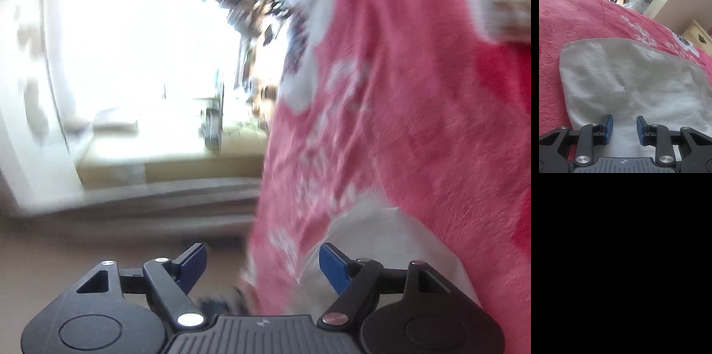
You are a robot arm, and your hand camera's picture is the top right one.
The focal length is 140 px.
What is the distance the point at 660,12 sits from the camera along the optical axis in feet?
4.43

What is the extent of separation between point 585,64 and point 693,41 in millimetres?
1437

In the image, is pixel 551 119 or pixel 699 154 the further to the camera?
pixel 551 119

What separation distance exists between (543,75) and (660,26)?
1.562ft

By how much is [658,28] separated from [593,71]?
383 millimetres

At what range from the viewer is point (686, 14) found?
4.324 feet

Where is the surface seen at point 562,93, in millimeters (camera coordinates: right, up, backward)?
(-74, -9, -156)

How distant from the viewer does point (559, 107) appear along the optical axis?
0.14 metres

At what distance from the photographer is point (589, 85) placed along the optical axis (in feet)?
0.54

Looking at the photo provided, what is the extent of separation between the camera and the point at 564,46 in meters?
0.18

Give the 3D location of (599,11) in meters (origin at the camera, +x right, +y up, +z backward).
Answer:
(-0.066, 0.190, -0.319)

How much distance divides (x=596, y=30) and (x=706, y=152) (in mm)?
272

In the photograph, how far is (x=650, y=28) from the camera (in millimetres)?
425

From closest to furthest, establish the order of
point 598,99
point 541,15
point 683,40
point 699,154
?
point 699,154
point 598,99
point 541,15
point 683,40

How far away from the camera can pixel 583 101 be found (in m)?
0.15

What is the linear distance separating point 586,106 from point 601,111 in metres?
0.02

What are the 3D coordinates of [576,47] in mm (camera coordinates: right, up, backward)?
(-70, 56, -187)

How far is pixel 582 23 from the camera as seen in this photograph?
25.4 centimetres

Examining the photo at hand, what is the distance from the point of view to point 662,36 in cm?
44.4

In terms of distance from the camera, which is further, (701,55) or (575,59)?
(701,55)

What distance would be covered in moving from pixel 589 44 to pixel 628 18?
0.24 metres

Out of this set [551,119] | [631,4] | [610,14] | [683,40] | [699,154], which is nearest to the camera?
[699,154]

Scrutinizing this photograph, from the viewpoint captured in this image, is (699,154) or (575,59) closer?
(699,154)
